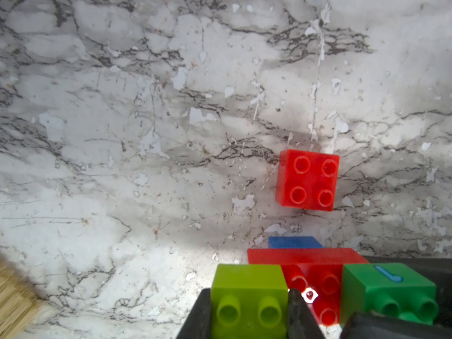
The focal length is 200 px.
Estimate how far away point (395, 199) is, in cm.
14.3
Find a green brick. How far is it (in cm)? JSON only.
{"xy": [250, 288], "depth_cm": 7.6}
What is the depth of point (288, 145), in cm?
13.4
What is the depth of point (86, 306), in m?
0.135
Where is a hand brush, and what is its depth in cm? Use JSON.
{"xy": [4, 305], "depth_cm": 12.3}
